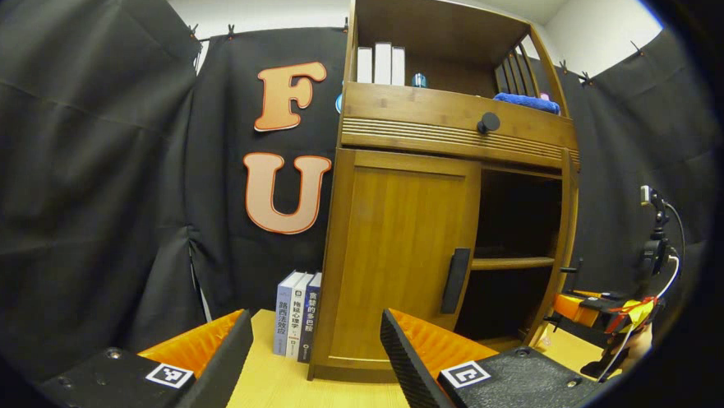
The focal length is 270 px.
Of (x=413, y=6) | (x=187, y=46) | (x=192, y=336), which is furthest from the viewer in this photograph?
(x=187, y=46)

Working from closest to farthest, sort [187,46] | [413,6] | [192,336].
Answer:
[192,336] → [413,6] → [187,46]

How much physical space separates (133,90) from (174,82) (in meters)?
0.24

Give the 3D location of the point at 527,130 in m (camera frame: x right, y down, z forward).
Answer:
(0.368, -0.168, 0.471)

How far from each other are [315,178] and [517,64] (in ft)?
2.84

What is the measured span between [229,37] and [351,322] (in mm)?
1358

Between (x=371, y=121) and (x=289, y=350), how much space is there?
26.37 inches

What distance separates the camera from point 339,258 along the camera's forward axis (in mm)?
464

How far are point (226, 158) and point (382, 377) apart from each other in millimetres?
988

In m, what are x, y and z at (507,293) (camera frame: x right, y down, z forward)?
(0.481, 0.329, 0.716)

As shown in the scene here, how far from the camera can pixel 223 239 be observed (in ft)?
3.03

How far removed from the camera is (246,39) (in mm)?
886

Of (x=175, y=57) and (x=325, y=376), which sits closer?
(x=325, y=376)

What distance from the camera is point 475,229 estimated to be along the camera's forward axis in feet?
1.56

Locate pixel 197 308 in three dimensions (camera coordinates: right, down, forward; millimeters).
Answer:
(-634, 500, 829)

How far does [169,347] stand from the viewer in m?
0.08

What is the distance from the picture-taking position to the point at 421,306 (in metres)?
0.47

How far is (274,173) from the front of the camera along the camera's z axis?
0.89m

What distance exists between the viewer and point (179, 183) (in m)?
0.78

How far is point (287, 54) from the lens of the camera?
2.916 feet

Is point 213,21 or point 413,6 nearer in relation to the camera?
point 413,6

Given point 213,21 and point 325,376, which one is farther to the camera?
point 213,21

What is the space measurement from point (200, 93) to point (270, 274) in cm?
88.6
